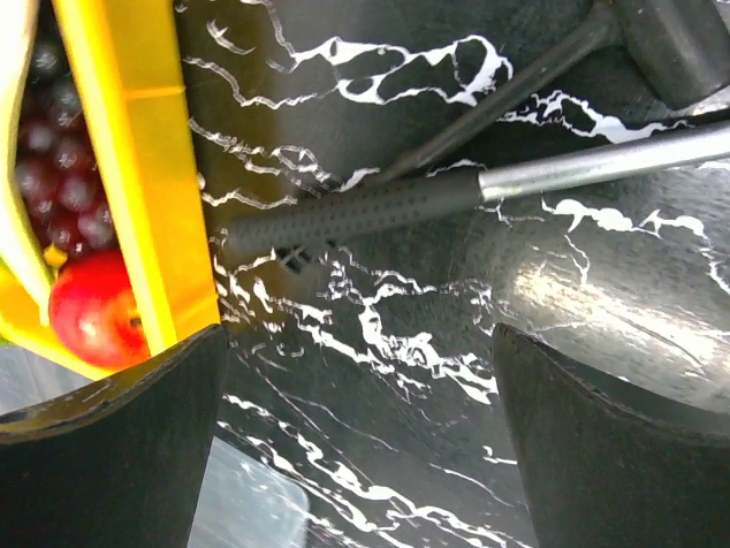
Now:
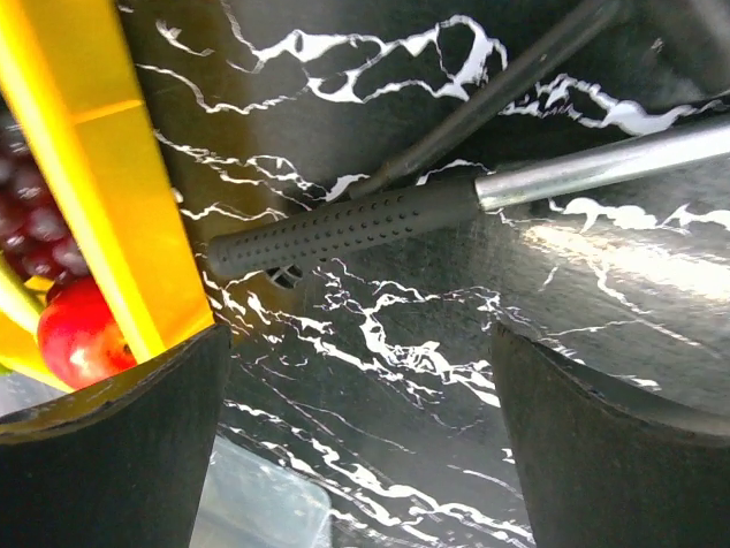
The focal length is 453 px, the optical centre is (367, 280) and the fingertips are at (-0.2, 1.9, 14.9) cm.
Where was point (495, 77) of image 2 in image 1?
[502, 86]
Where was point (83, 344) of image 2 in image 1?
[93, 312]
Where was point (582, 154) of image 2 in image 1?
[572, 155]
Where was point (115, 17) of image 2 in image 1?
[171, 17]
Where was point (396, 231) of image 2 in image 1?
[405, 215]
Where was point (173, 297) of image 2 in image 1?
[182, 281]
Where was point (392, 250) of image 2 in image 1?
[396, 242]
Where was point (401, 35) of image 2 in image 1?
[424, 47]
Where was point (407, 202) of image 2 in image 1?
[418, 189]
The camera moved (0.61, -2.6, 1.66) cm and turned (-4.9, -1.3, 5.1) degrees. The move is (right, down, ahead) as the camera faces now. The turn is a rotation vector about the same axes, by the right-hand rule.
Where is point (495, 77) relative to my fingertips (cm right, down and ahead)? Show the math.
In image 1: (502, 86)
Lens distortion: small
Corrected for the turn = (502, 86) rotated by (4.9, 1.3, -5.1) degrees = (499, 24)
Disparity in y = 24 − 77 = -53 px
Pixels from centre = 24 − 280 = -256 px
Depth = (focal length × move down − pixels from centre × move ahead) ÷ disparity = (453 × (-2.6) − (-256) × 1.66) ÷ (-53) = (-1177.8 − (-424.96)) ÷ (-53) = -752.84 ÷ (-53) = 14.2 cm
Right of the camera = (x − centre x) × depth ÷ focal length = (495 − 367) × 14.2 ÷ 453 = 4.0 cm
Down from the camera = (y − centre y) × depth ÷ focal length = (77 − 280) × 14.2 ÷ 453 = -6.4 cm
Offset = (right, down, depth) − fingertips = (4.0, -6.4, 14.2) − (-0.2, 1.9, 14.9) = (4.2, -8.3, -0.7) cm
Between the fingers? no
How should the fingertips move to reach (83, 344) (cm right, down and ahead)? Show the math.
In image 1: (93, 312)
Lens distortion: small
Corrected for the turn = (93, 312) rotated by (4.9, 1.3, -5.1) degrees = (110, 296)
Disparity in y = 296 − 344 = -48 px
Pixels from centre = 296 − 280 = 16 px
Depth = (focal length × move down − pixels from centre × move ahead) ÷ disparity = (453 × (-2.6) − 16 × 1.66) ÷ (-48) = (-1177.8 − 26.56) ÷ (-48) = -1204.36 ÷ (-48) = 25.1 cm
Right of the camera ≈ -15.9 cm
Down from the camera ≈ 3.6 cm
Offset = (right, down, depth) − fingertips = (-15.9, 3.6, 25.1) − (-0.2, 1.9, 14.9) = (-15.7, 1.7, 10.2) cm
Between the fingers? no
